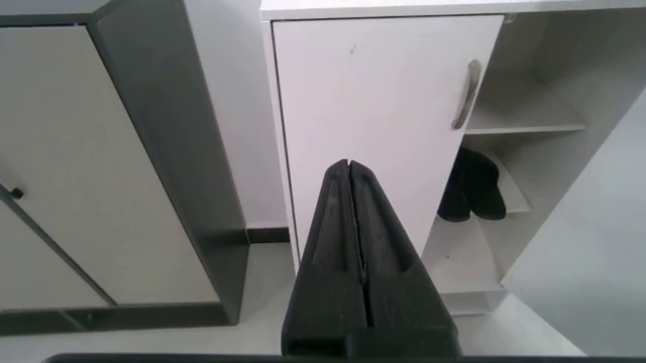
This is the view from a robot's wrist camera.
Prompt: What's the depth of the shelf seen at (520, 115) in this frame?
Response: Approximately 23.0in.

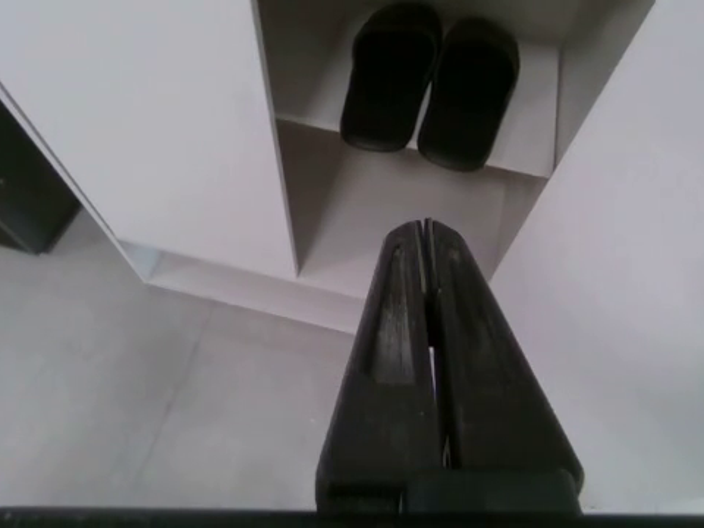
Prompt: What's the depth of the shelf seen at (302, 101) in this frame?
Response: Approximately 22.2in.

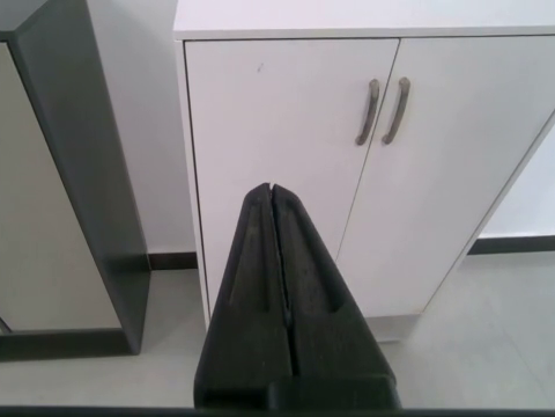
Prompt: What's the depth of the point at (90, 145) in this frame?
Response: Approximately 26.3in.

